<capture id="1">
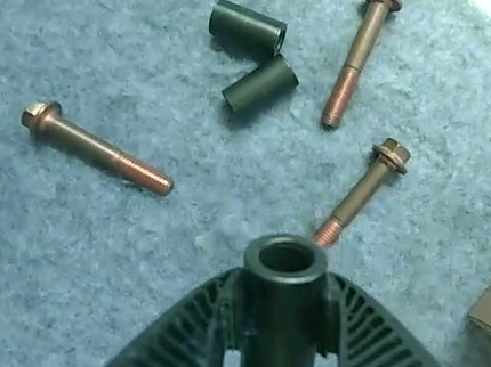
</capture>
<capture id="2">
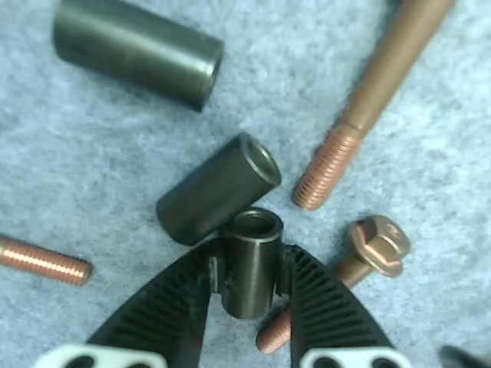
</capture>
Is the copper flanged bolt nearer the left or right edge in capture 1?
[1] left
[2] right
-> [1]
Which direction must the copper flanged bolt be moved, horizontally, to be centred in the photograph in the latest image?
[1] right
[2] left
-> [2]
